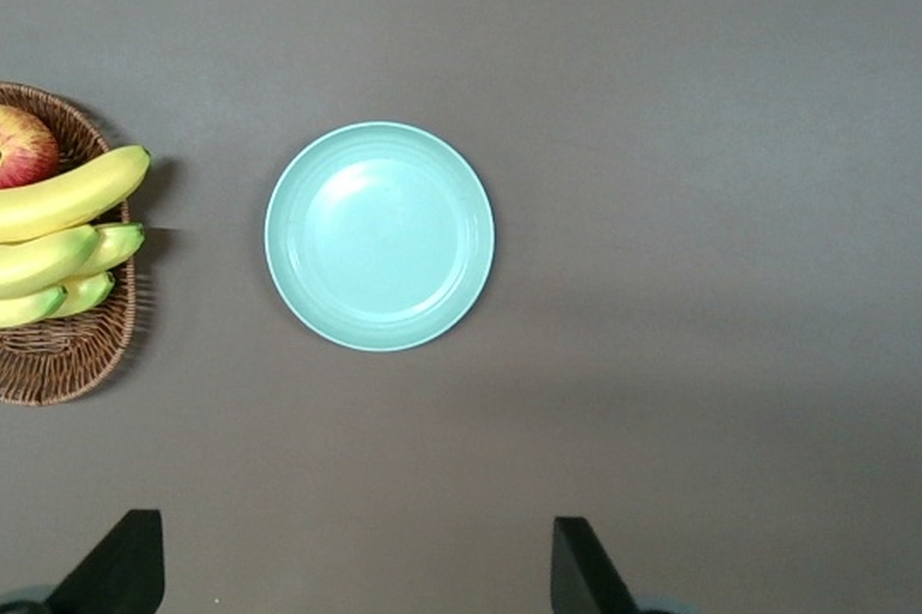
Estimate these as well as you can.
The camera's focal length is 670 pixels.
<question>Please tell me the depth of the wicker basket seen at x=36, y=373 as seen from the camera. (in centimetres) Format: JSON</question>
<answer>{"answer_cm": 60}</answer>
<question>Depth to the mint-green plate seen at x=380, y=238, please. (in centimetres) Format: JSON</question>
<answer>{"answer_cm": 60}</answer>
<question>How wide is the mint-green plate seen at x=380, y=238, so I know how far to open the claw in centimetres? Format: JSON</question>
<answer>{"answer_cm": 20}</answer>
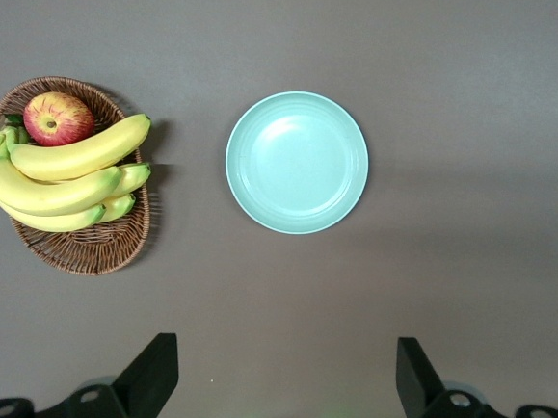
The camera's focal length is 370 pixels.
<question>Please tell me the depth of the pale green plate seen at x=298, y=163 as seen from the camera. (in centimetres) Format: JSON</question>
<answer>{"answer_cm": 54}</answer>
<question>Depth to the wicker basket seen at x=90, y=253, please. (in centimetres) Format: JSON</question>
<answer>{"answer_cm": 56}</answer>
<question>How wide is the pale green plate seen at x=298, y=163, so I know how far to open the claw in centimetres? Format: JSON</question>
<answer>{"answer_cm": 20}</answer>
